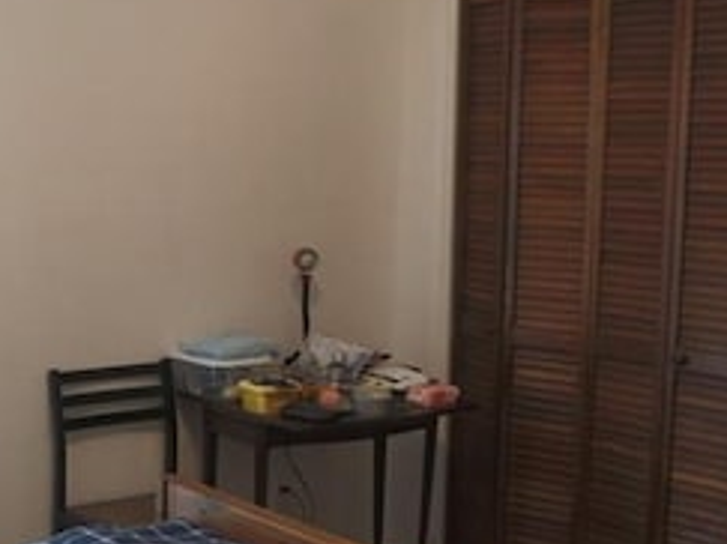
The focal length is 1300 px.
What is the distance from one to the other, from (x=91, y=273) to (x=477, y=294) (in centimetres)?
129

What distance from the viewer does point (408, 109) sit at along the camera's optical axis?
448 centimetres

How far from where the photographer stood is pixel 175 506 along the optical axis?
3044 millimetres

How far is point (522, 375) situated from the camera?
13.8ft

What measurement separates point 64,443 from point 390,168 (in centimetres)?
149

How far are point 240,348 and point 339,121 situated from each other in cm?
90

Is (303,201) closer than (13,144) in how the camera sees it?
No

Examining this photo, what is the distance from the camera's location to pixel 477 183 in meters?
4.31

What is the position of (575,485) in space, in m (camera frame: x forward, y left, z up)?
(4.06, -0.66, -0.67)

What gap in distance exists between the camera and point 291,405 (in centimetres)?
366

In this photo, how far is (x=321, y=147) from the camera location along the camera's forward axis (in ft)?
14.1

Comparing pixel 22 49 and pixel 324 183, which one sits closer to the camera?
pixel 22 49

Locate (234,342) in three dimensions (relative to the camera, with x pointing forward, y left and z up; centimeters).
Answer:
(389, 39, -21)

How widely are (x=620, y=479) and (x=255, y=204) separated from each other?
1.41m

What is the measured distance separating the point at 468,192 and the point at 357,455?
97cm

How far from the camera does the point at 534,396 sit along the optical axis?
164 inches

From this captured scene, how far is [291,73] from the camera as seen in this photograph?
13.7ft

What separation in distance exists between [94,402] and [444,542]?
1362 millimetres

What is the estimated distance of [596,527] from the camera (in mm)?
4012

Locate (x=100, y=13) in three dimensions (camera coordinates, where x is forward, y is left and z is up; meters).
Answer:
(3.73, 0.75, 0.74)
